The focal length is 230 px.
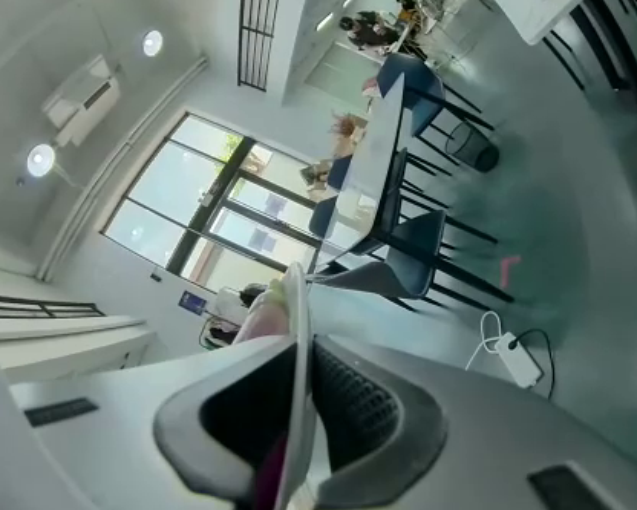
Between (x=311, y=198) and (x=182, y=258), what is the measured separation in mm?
2977

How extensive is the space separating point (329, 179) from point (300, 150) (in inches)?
141.01

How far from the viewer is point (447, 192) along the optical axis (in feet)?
5.155

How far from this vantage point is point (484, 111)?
1345 millimetres

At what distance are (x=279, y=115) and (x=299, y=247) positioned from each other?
10.683 ft

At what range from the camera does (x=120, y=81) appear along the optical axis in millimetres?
3239

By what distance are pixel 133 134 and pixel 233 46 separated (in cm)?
297.6

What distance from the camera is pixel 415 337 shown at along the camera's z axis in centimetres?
136.3

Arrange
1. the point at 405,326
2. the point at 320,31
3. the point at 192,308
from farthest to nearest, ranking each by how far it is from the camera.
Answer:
the point at 320,31, the point at 192,308, the point at 405,326

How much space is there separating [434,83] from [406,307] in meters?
1.547

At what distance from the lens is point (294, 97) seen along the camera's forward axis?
16.961ft

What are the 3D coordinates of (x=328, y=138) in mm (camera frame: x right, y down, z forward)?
(256, -2798, 5158)

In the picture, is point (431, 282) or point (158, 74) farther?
point (158, 74)

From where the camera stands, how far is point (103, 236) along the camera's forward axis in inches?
138.41

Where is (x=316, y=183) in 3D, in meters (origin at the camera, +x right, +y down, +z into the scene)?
(-0.042, -1.444, 4.503)

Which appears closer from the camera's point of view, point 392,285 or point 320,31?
point 392,285

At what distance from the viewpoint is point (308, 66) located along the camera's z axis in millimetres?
5422

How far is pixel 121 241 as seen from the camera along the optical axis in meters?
3.826

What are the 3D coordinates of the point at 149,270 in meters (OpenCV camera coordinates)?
(-3.080, 0.349, 3.686)

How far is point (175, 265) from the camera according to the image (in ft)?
13.311

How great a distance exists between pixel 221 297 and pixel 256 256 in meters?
1.149

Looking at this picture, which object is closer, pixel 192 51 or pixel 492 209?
pixel 492 209

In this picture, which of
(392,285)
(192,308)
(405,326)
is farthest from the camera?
(192,308)
